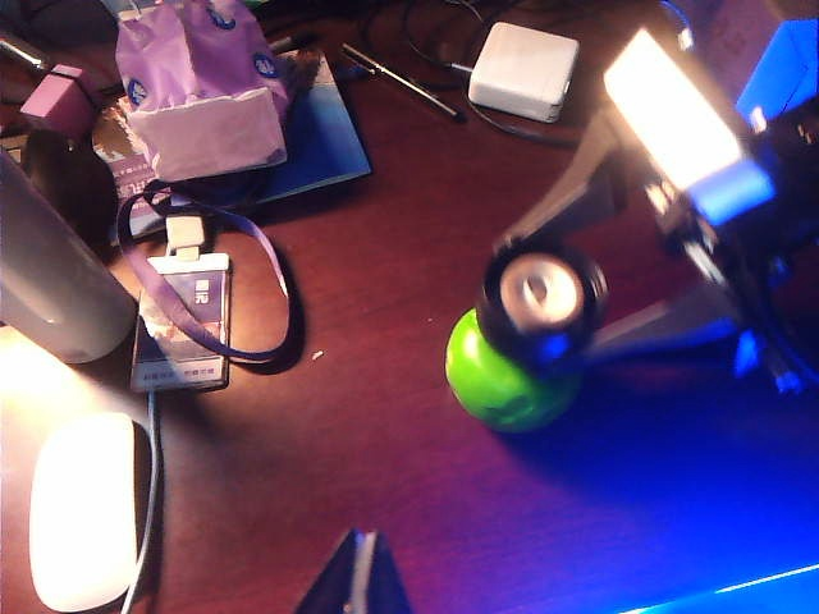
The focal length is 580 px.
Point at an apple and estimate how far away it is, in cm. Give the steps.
Pixel: (506, 380)
Edges: (447, 346), (558, 416)
Size in the image = sqrt((558 - 447)^2 + (416 - 346)^2) = 131 px
Physical size: about 7.4 cm
Distance from the camera = focal length * physical size / size in the image = 580 * 7.4 / 131 = 32.8 cm
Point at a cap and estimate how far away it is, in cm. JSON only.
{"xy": [541, 298], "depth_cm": 28.4}
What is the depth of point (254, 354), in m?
0.39
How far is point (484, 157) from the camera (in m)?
0.48
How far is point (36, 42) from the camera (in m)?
0.56
